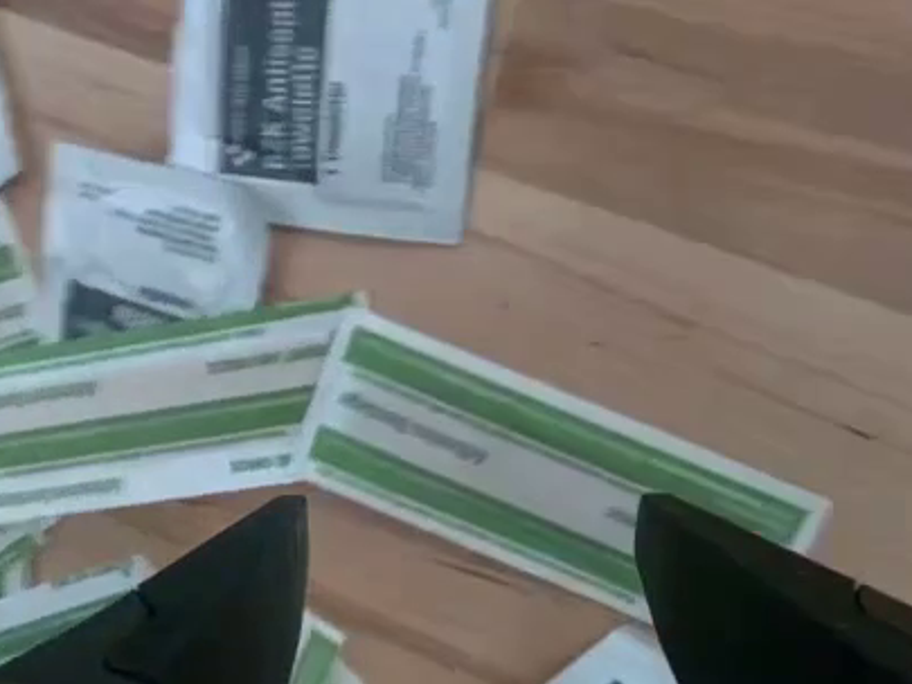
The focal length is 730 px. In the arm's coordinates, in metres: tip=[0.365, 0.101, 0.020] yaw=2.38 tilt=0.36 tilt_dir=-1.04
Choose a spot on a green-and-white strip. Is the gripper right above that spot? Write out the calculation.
Green-and-white strip: at (555, 466)
Going straight down, the gripper lands at: (521, 465)
Gap right in the picture ~ 0.006 m
Gap up in the picture ~ 0.001 m
Picture right, in the arm's axes = (cos(yaw), sin(yaw)) = (cos(2.38), sin(2.38)) = (-0.724, 0.690)
Picture up, in the arm's axes = (-sin(yaw), cos(yaw)) = (-0.690, -0.724)
Move = gap right * picture right + gap up * picture up = 0.006 * (-0.724, 0.690) + 0.001 * (-0.690, -0.724) = (-0.005, 0.003) m
Target = tip + move = (0.365, 0.101) + (-0.005, 0.003) = (0.360, 0.104) m
Length of the move = sqrt((-0.005)**2 + 0.003**2) = 0.006 m
Lined up (within 0.02 m)? 0.006 < 0.02, so yes
